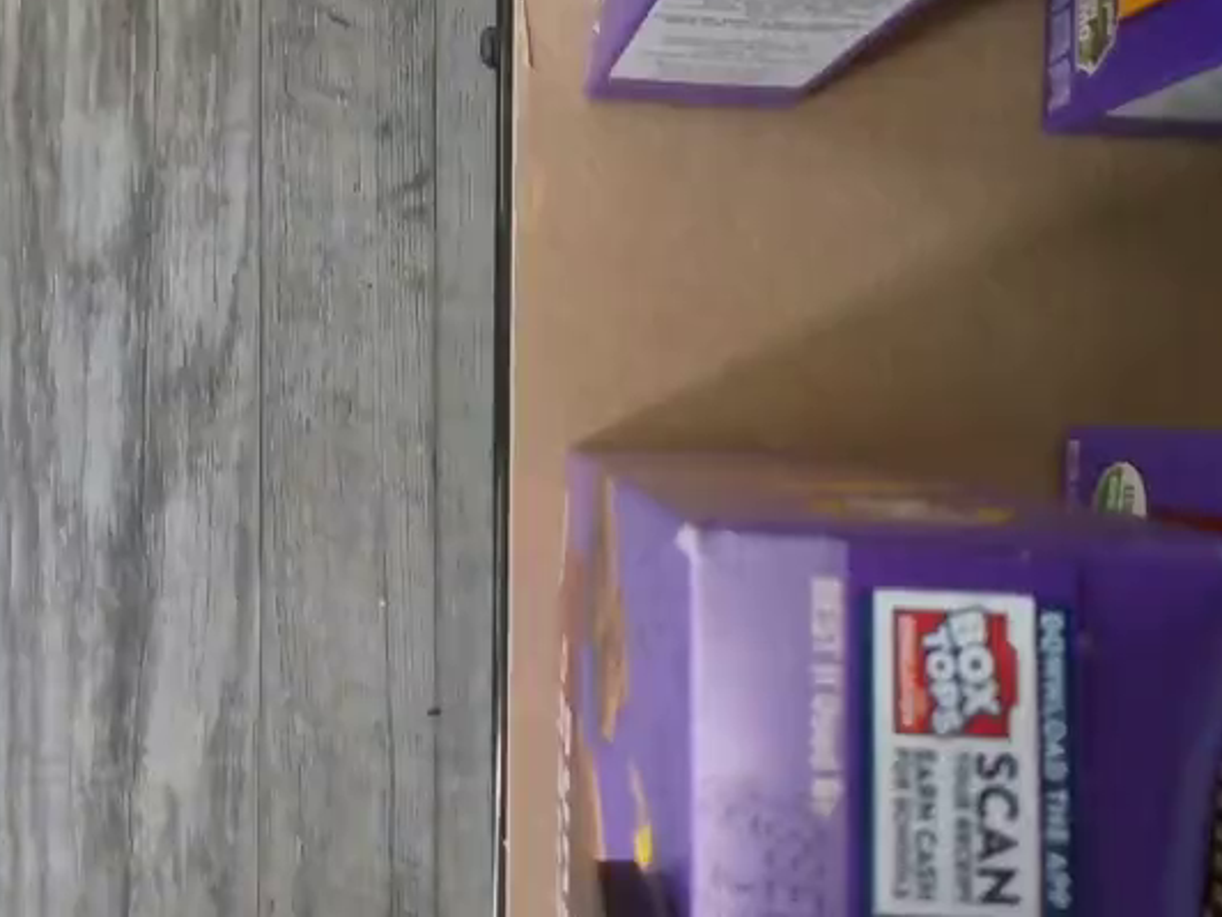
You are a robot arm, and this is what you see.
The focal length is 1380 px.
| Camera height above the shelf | 12.2 in |
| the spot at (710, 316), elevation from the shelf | 0.0 in |
